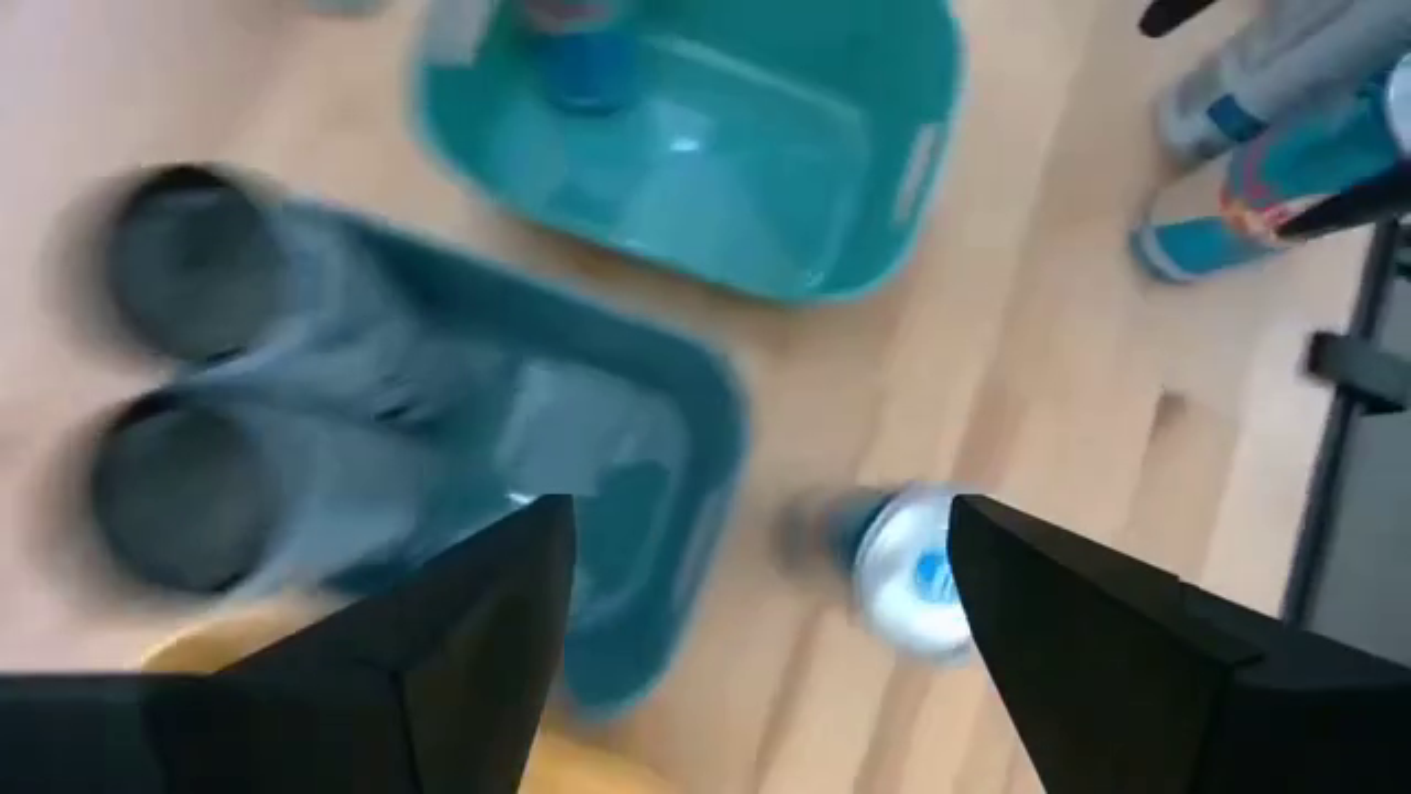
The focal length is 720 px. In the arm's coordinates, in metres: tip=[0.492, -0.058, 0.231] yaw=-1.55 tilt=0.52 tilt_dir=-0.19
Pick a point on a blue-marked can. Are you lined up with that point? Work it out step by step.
Blue-marked can: at (898, 519)
Spot straight below the gripper: (679, 520)
Gap right in the picture: about 0.056 m
Gap up in the picture: about 0.000 m
Picture right, in the arm's axes = (cos(yaw), sin(yaw)) = (cos(-1.55), sin(-1.55)) = (0.021, -1.000)
Picture up, in the arm's axes = (-sin(yaw), cos(yaw)) = (1.000, 0.021)
Move = gap right * picture right + gap up * picture up = 0.056 * (0.021, -1.000) + 0.000 * (1.000, 0.021) = (0.001, -0.056) m
Goal = tip + move = (0.492, -0.058) + (0.001, -0.056) = (0.493, -0.114) m
Length of the move = sqrt(0.001^2 + (-0.056)^2) = 0.056 m
Lined up (within 0.02 m)? 0.056 >= 0.02, so no
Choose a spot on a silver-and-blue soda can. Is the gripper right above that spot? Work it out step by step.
Silver-and-blue soda can: at (585, 36)
Spot straight below the gripper: (679, 520)
Gap right in the picture: about -0.044 m
Gap up in the picture: about 0.198 m
Picture right, in the arm's axes = (cos(yaw), sin(yaw)) = (cos(-1.55), sin(-1.55)) = (0.021, -1.000)
Picture up, in the arm's axes = (-sin(yaw), cos(yaw)) = (1.000, 0.021)
Move = gap right * picture right + gap up * picture up = -0.044 * (0.021, -1.000) + 0.198 * (1.000, 0.021) = (0.197, 0.048) m
Goal = tip + move = (0.492, -0.058) + (0.197, 0.048) = (0.689, -0.010) m
Length of the move = sqrt(0.197^2 + 0.048^2) = 0.203 m
Lined up (within 0.02 m)? 0.203 >= 0.02, so no
